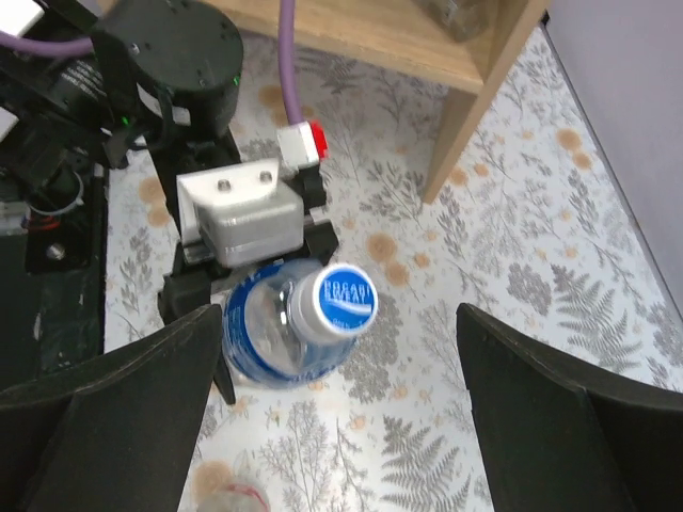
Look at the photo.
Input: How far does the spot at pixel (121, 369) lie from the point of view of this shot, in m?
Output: 0.087 meters
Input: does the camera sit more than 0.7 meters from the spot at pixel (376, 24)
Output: No
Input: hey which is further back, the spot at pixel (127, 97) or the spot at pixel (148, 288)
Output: The spot at pixel (148, 288)
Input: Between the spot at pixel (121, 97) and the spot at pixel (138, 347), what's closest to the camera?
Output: The spot at pixel (138, 347)
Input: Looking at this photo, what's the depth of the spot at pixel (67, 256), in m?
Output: 0.496 meters
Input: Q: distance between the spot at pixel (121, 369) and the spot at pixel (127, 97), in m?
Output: 0.196 meters
